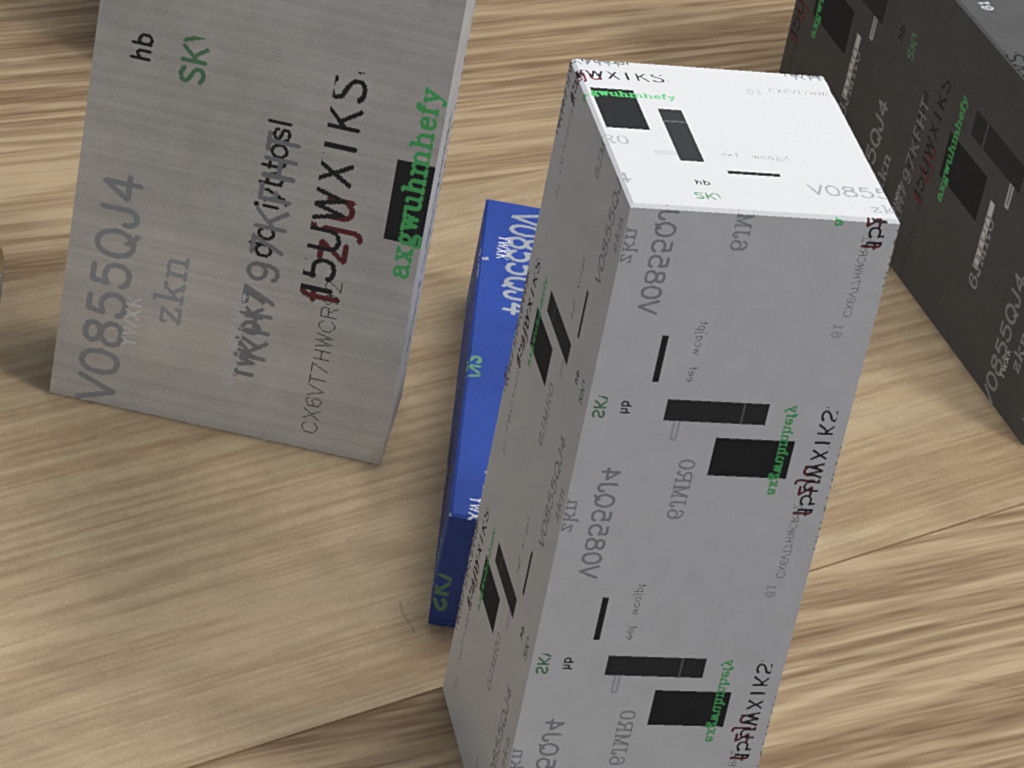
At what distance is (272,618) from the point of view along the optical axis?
1013mm

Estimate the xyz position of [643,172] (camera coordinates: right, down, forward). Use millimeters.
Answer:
(30, -48, 858)

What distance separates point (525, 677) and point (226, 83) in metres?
0.208

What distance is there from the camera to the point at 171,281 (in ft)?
3.486

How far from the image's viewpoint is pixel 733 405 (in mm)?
880

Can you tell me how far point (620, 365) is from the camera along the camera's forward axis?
868 millimetres

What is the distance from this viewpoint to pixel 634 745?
0.931 metres

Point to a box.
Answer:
(667, 420)

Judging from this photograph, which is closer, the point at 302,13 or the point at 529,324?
the point at 529,324

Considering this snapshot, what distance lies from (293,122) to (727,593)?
0.206m

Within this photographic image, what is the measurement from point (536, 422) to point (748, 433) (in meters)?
0.059

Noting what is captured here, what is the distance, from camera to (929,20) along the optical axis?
120.9 centimetres

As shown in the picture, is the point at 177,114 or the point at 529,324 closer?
the point at 529,324

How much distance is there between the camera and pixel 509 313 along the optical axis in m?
1.098

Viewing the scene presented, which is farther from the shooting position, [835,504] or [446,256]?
[446,256]

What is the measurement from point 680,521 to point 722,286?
6.5 cm

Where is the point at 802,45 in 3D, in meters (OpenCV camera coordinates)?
(0.100, -0.117, 1.299)

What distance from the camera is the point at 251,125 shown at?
1.034 metres
